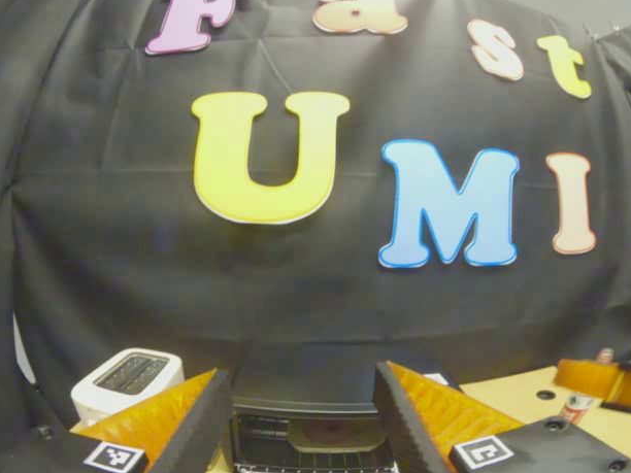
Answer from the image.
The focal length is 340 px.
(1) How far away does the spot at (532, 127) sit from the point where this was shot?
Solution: 717 mm
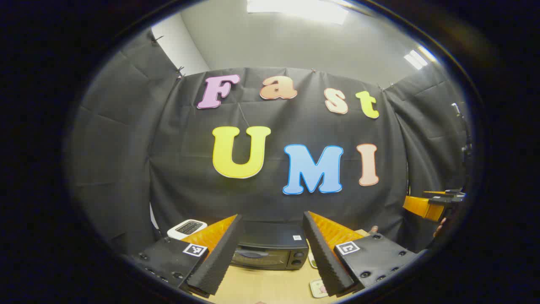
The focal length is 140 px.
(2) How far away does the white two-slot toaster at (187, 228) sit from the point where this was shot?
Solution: 463 mm
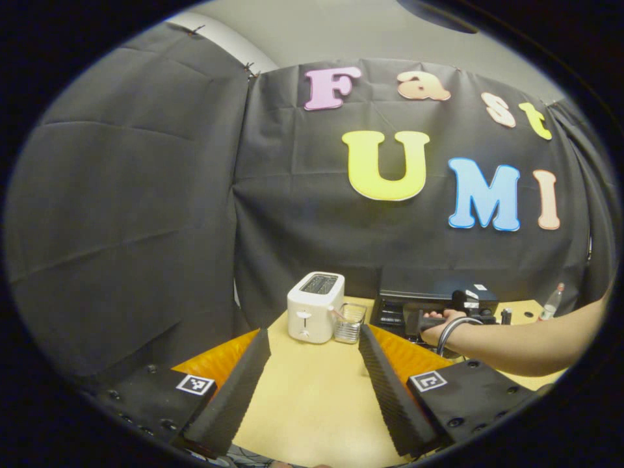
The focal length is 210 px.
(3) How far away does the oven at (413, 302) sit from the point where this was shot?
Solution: 452 mm
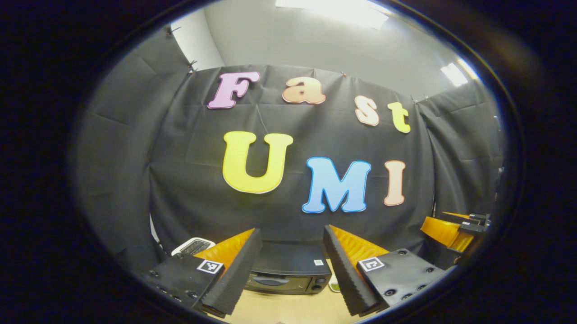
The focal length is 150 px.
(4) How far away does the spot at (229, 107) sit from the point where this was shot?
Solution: 733 mm
